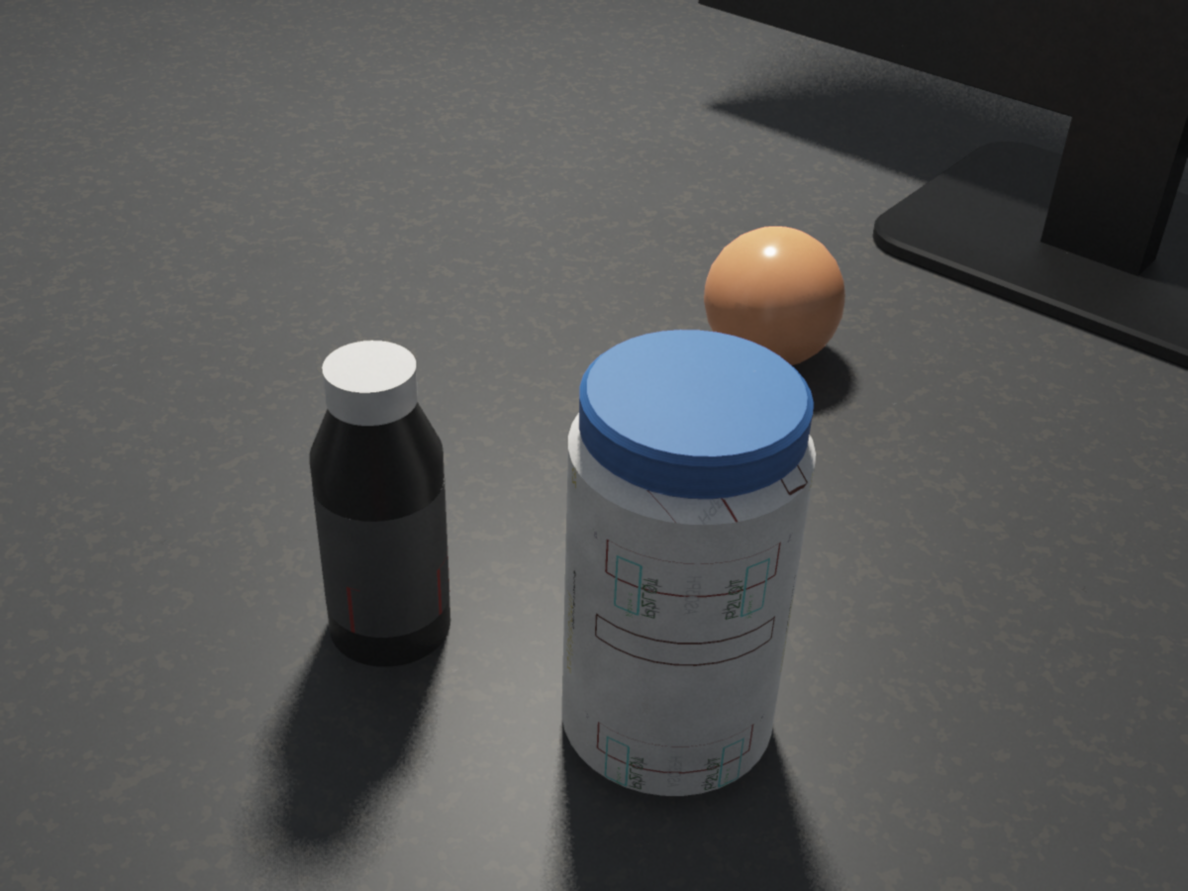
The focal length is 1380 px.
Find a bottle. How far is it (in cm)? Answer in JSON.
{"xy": [380, 509], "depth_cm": 45.3}
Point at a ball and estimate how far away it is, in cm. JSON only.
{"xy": [776, 292], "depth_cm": 61.5}
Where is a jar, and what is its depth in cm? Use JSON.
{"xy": [682, 556], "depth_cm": 38.5}
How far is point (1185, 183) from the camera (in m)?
0.835
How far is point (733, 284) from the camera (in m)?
0.624
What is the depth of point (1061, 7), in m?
0.710
